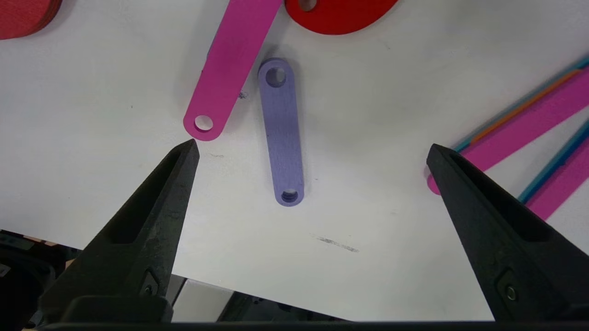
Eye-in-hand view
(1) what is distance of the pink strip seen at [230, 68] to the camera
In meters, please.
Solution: Approx. 0.137 meters
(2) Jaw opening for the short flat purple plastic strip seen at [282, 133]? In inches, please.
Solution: Approx. 0.7 inches
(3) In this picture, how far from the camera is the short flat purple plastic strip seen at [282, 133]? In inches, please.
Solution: Approx. 6.3 inches
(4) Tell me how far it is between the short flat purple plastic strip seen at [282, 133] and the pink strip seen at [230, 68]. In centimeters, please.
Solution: Approx. 4.3 centimeters
